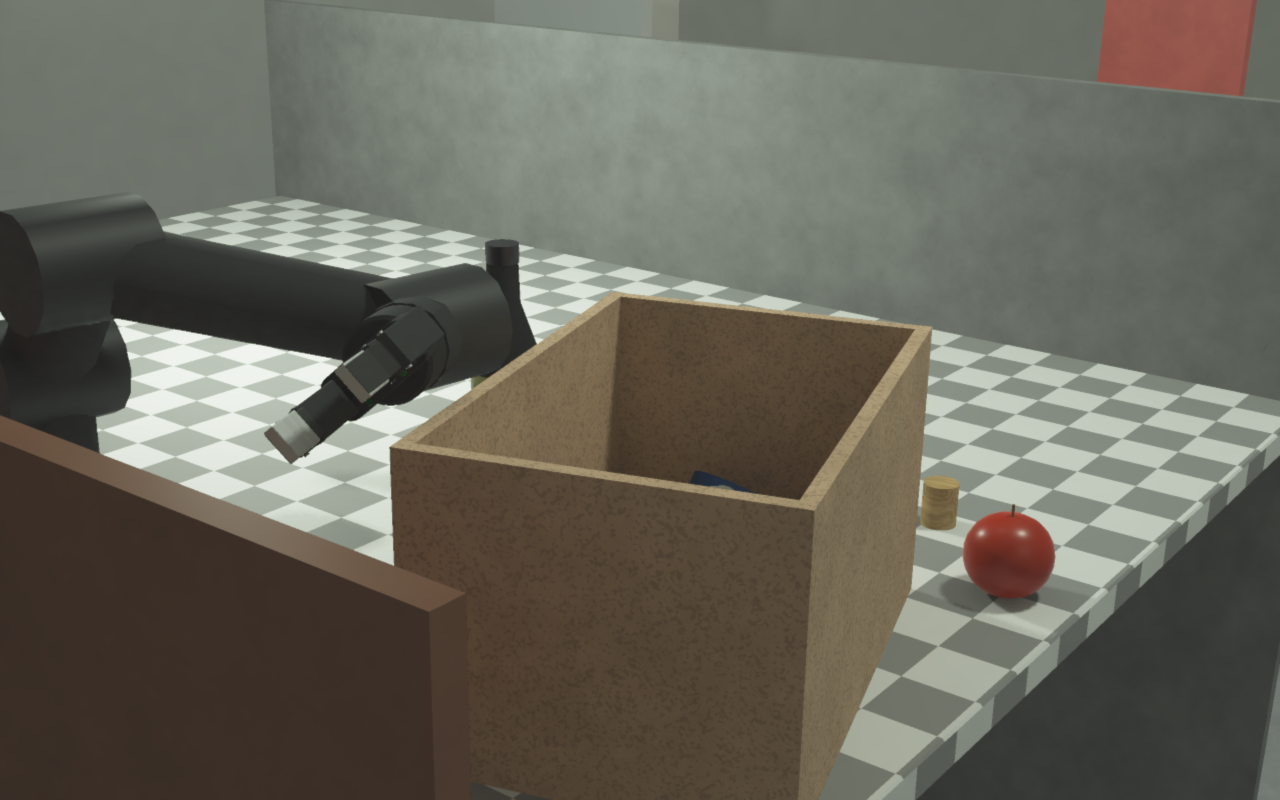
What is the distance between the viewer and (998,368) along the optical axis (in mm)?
1818

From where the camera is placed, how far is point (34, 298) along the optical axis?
1.138m

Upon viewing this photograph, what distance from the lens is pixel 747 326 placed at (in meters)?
1.234

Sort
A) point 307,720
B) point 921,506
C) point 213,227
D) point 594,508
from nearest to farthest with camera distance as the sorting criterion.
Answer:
point 307,720, point 594,508, point 921,506, point 213,227

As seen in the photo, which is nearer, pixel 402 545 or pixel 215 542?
pixel 215 542

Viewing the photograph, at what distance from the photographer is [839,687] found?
1003 mm

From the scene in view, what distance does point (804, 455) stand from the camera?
1251 millimetres

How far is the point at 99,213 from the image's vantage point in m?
1.167

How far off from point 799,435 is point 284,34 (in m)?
1.601

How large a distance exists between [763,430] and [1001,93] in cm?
75.9

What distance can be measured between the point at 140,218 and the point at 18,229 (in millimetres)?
89

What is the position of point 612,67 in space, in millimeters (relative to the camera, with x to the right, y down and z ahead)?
(-38, -458, 2161)

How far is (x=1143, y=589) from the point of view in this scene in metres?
1.880

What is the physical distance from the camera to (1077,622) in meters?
1.225

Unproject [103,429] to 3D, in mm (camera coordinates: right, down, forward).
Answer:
(-540, 30, 1582)

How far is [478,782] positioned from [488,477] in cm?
21.0

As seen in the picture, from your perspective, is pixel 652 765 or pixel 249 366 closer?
pixel 652 765
